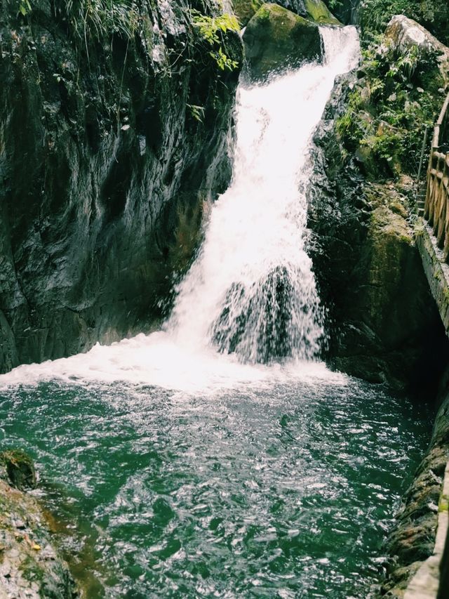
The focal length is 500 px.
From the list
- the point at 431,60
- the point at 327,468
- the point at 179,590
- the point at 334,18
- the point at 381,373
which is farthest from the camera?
the point at 334,18

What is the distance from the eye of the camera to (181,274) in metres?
11.1

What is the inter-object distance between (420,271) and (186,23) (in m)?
6.25

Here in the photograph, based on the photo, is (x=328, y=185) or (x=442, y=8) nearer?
(x=328, y=185)

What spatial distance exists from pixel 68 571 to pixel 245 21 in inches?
729

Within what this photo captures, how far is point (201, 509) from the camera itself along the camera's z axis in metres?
4.93

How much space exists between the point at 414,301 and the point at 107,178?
5.85 metres

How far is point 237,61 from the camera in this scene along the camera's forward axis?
1084cm

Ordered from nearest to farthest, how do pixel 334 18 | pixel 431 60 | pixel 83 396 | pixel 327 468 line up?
1. pixel 327 468
2. pixel 83 396
3. pixel 431 60
4. pixel 334 18

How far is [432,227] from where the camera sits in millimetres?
8297

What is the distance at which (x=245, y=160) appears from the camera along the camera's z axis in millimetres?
13453

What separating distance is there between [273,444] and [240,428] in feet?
1.73

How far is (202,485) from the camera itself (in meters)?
5.32

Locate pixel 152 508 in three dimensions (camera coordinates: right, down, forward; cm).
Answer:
(-70, 202, 488)

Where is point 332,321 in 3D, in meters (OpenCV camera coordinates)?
(2.18, 0.44, 10.13)

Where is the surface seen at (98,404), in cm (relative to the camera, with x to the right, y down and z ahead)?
(-175, 146, 700)

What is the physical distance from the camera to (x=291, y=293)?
10336 millimetres

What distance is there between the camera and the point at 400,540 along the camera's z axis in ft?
14.3

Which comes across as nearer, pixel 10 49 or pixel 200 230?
pixel 10 49

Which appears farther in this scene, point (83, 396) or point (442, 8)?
point (442, 8)

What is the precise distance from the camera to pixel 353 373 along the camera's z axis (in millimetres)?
9586

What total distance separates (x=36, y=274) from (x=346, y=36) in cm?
1557

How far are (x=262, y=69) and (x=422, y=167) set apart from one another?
371 inches
